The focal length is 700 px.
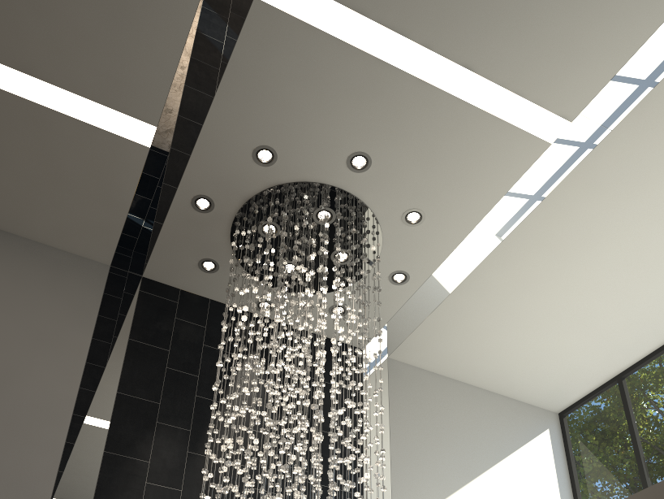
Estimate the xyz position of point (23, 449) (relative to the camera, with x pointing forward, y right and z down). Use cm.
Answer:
(494, -230, 145)

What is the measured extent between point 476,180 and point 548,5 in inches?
52.4

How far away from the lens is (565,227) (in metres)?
6.05

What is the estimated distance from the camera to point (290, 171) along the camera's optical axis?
223 inches

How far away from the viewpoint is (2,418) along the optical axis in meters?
5.02

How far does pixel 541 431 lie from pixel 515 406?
40 cm

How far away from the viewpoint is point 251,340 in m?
4.97

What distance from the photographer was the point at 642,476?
6.63 meters

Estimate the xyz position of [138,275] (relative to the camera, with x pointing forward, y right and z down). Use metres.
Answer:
(6.64, -1.82, 0.24)

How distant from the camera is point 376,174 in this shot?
5.69 meters

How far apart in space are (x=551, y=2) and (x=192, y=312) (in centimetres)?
375

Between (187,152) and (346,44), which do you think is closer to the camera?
(346,44)

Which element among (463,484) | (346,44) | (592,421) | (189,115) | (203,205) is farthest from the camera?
(592,421)

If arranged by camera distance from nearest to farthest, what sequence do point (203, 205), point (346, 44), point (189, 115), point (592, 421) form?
point (346, 44) < point (189, 115) < point (203, 205) < point (592, 421)

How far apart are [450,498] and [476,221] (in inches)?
104

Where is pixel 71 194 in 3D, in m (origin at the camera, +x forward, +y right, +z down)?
(5.86, -2.13, -0.44)

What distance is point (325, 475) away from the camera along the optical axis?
6.01 meters

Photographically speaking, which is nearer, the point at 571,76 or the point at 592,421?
the point at 571,76

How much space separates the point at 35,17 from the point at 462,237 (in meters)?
3.54

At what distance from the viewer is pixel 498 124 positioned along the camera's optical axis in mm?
5370

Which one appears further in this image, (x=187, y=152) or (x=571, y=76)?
(x=187, y=152)

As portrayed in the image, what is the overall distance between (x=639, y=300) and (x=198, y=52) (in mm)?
4431

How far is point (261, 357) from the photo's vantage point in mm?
6555
